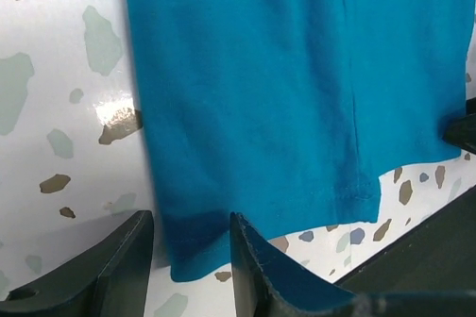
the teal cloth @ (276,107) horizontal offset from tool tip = right: 3.8 cm
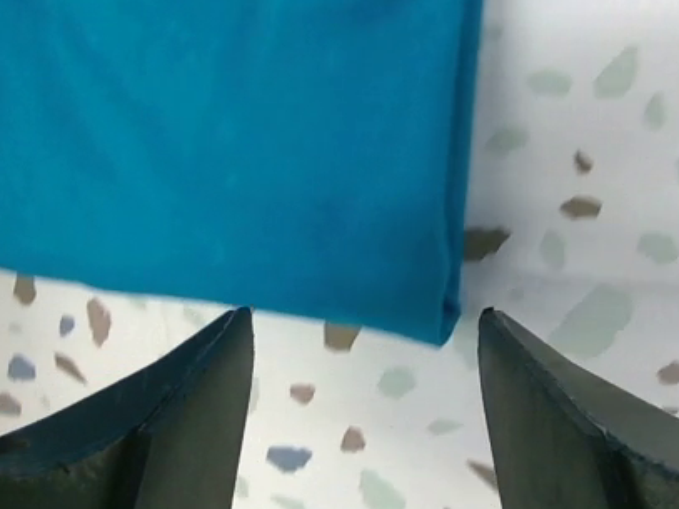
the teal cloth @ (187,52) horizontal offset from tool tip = left: 5.3 cm
